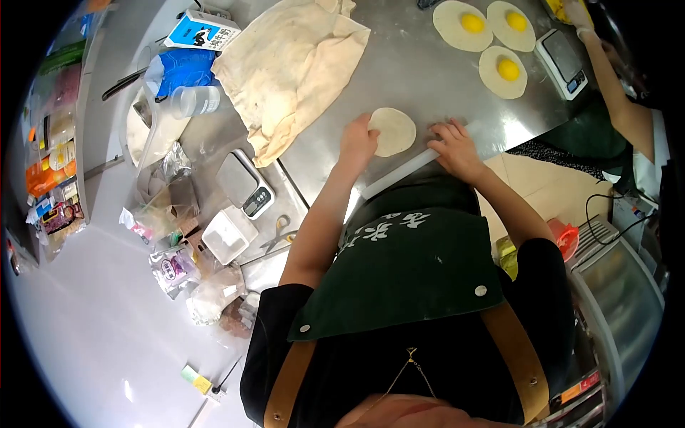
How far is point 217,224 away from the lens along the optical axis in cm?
74.9

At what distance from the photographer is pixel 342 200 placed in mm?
376

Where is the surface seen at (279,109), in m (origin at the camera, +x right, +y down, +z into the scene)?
(-0.153, -0.267, 0.485)

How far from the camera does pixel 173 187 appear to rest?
0.664 m

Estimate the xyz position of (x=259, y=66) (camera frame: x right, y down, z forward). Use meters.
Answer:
(-0.203, -0.374, 0.426)

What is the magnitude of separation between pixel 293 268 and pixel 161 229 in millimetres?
578

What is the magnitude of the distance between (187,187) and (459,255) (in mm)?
836

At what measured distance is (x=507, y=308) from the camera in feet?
0.465

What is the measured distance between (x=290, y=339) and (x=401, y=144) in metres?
0.412

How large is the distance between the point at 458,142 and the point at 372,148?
18.0cm

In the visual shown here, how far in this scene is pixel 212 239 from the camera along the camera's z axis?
0.738 m

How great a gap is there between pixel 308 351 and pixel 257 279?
2.459 feet

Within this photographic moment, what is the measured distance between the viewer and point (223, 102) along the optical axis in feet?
1.706

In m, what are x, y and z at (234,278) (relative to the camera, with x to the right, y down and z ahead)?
(-0.435, 0.257, 0.800)

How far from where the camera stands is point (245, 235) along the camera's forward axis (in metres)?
0.657

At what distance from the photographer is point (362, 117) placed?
0.379 meters

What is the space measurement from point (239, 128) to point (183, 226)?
46.4 centimetres

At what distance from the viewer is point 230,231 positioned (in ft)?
2.533
